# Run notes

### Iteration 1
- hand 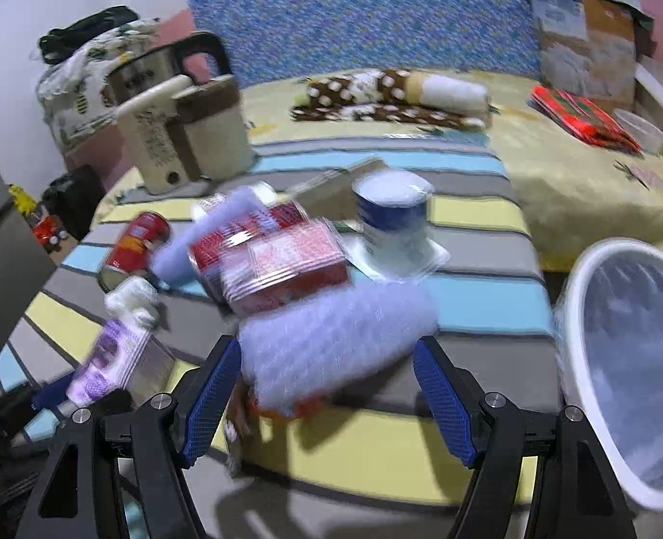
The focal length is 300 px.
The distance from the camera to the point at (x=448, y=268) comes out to 20.7 cm.
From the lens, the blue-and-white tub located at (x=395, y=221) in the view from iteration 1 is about 18.7 cm away.

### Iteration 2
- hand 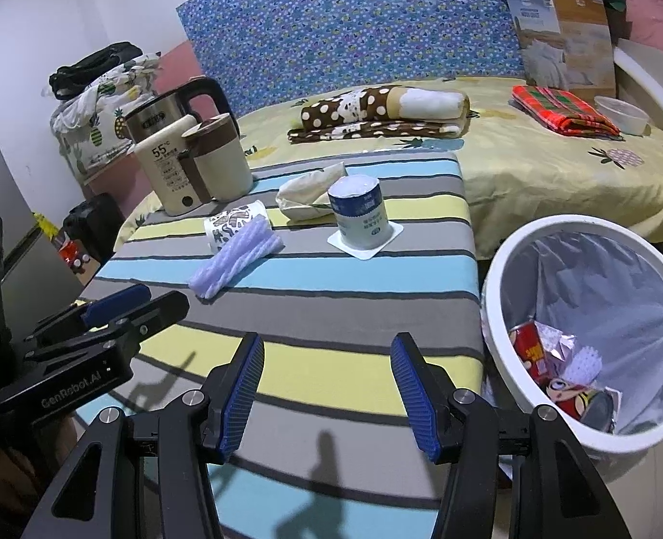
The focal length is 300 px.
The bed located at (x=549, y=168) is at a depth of 44.7 cm.
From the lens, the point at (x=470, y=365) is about 17.6 cm away.
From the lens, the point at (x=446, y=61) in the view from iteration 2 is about 105.5 cm away.
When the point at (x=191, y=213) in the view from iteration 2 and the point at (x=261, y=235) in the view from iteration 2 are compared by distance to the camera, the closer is the point at (x=261, y=235) in the view from iteration 2.
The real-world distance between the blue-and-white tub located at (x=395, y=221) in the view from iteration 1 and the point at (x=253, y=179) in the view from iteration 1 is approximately 24.4 cm.
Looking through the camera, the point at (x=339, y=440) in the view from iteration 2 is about 16.2 cm away.
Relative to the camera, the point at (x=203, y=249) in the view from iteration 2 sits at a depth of 37.2 cm.
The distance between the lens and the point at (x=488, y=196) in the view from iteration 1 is 26.2 cm.
